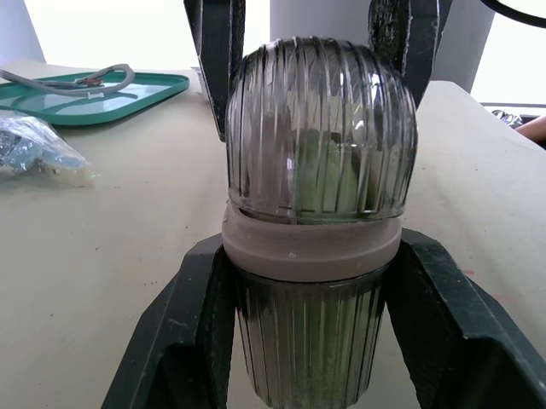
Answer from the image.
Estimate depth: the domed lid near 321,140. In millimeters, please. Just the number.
61
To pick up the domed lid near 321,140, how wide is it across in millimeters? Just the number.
39
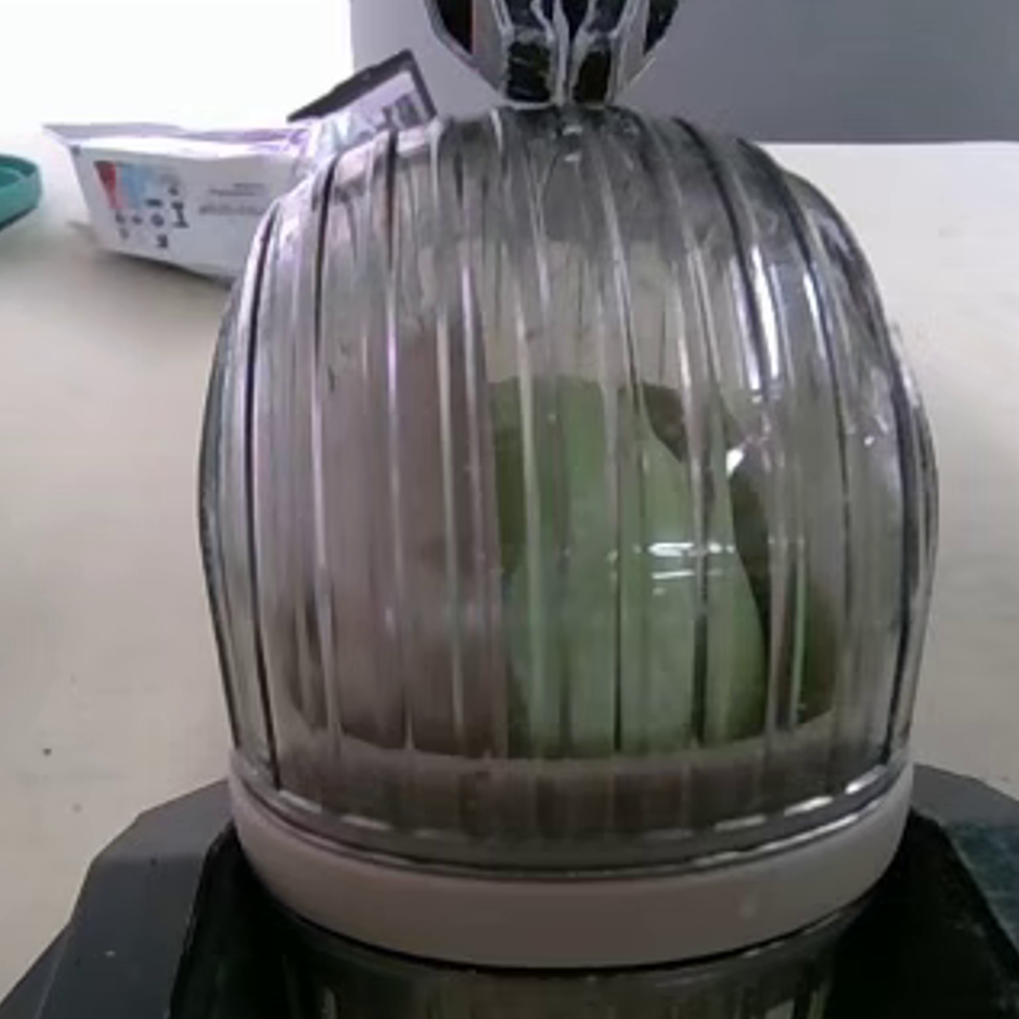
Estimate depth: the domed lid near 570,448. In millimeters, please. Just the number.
64
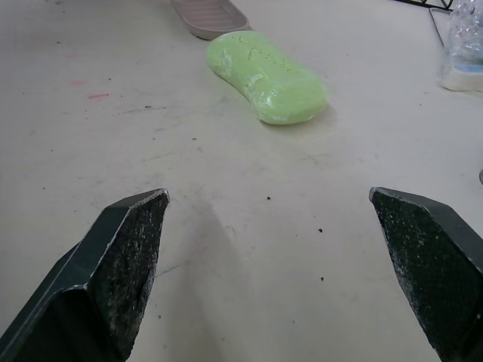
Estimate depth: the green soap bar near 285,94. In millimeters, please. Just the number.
165
